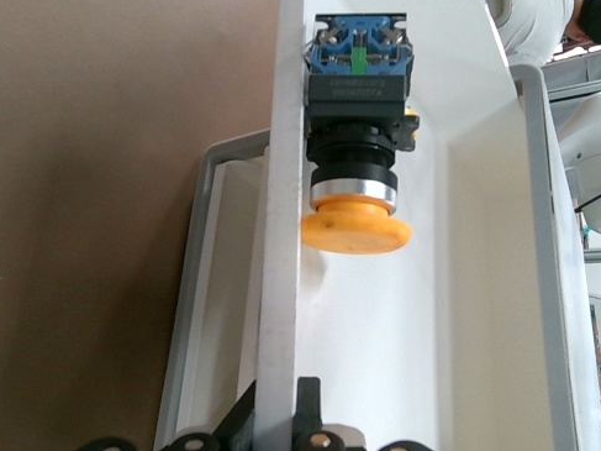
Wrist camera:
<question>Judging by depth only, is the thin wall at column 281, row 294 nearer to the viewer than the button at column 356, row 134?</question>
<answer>yes</answer>
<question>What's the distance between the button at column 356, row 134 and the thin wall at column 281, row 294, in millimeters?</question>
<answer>roughly 61 mm</answer>
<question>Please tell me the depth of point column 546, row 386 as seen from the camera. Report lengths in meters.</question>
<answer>roughly 0.244 m</answer>
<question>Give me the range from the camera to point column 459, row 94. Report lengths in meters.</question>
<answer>roughly 0.303 m</answer>
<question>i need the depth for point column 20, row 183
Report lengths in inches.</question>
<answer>roughly 11.9 in</answer>
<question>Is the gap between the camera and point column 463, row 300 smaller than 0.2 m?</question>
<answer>no</answer>
